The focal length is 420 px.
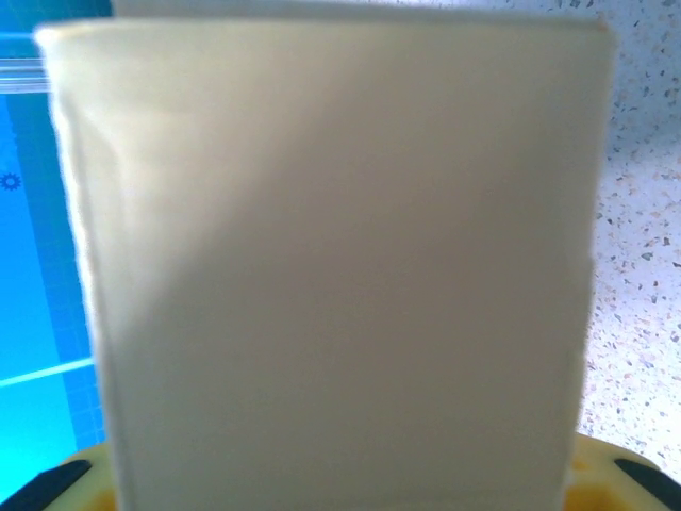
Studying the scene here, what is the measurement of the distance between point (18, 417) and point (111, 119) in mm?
799

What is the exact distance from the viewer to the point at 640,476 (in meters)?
0.058

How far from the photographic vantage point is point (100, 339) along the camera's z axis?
5.3cm

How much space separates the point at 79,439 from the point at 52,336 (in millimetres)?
173

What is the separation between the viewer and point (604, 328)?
0.644 ft

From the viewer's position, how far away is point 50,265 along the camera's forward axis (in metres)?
0.707

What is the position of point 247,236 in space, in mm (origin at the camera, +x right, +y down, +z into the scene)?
(-12, -3, 51)

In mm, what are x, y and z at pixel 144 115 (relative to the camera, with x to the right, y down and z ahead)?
(-23, -17, 48)

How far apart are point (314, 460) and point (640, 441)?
20.2cm

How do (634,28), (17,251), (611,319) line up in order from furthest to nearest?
(17,251)
(611,319)
(634,28)

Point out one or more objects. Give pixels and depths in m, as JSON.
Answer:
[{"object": "box panel", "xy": [341, 267], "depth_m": 0.053}]

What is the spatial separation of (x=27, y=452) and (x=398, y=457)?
800 mm

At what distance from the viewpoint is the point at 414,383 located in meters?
0.056

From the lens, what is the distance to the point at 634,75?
0.164m

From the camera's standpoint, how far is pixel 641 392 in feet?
0.608

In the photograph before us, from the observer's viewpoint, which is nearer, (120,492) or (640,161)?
(120,492)

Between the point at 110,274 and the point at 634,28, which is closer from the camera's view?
the point at 110,274

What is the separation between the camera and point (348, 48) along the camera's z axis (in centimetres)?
4.7
